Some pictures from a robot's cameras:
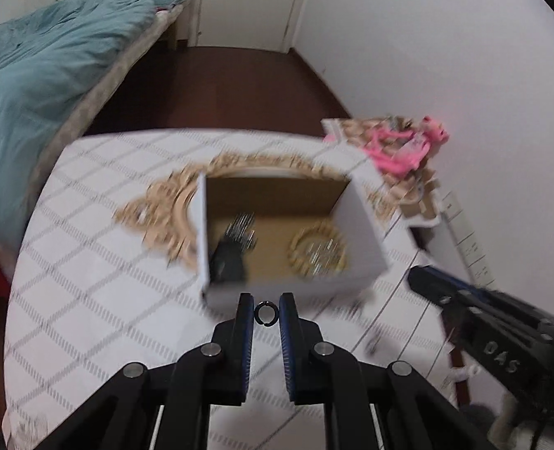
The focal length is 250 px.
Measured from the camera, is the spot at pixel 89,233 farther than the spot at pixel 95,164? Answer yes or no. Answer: No
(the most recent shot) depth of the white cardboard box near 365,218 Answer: 0.270 meters
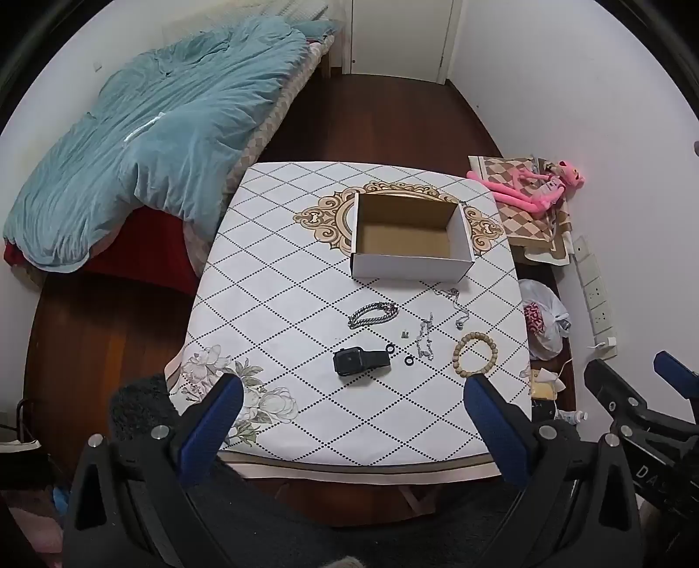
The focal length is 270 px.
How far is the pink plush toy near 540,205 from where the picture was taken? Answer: 0.704 meters
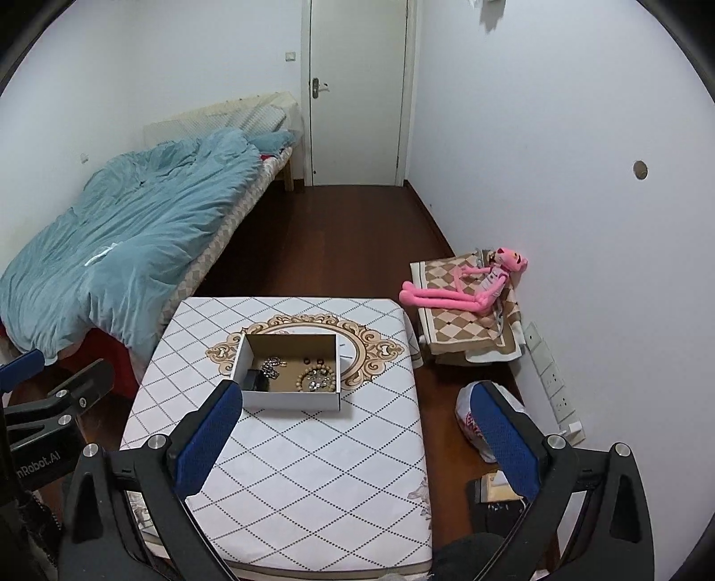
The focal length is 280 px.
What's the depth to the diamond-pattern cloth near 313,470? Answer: 0.374 meters
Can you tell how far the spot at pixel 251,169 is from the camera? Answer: 1.203 meters
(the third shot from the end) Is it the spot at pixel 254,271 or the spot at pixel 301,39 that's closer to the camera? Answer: The spot at pixel 254,271
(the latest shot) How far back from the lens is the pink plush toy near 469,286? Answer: 1.038 meters
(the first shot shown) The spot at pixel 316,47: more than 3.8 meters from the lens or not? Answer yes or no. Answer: No
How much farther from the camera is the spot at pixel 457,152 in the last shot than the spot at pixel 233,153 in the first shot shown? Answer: 0.906 meters
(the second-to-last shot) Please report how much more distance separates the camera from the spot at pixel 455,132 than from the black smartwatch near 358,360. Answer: 1.077 meters
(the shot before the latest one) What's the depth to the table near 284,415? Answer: 0.335 meters
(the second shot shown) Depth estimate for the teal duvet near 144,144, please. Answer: 0.339 meters
